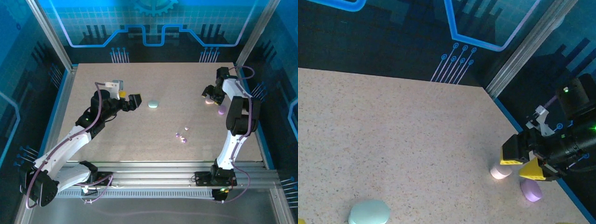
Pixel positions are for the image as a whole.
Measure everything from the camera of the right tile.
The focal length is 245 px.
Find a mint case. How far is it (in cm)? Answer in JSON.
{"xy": [369, 215], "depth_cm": 35.0}
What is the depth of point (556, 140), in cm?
44.6
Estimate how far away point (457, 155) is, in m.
0.57
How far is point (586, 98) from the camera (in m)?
0.41
